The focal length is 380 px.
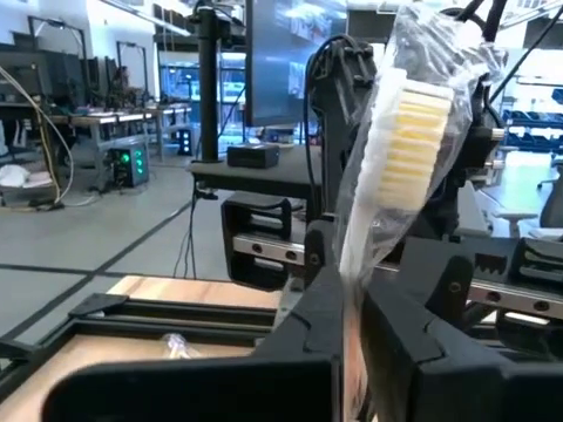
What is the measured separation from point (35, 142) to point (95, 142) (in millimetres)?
592

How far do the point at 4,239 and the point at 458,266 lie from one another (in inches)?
149.92

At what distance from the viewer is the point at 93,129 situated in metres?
4.367

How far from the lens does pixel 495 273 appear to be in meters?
0.171

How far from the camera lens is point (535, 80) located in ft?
13.438

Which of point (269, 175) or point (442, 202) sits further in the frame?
point (269, 175)

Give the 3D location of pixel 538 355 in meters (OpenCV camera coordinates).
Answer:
(0.121, 0.068, 0.167)

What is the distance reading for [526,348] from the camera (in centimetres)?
17.0

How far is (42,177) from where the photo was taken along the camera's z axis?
13.591 ft

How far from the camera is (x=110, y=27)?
197.47 inches

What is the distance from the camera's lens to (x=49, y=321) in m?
2.133

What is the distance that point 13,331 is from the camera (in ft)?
6.744

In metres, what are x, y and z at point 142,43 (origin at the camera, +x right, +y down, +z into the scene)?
(-1.822, -2.211, 5.192)

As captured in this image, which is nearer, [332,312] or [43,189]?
[332,312]

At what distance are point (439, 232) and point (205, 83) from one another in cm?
96.4

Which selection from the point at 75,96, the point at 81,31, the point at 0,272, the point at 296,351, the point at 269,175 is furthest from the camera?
the point at 81,31

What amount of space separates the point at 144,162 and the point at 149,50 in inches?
61.94

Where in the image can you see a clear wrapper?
(407, 129)
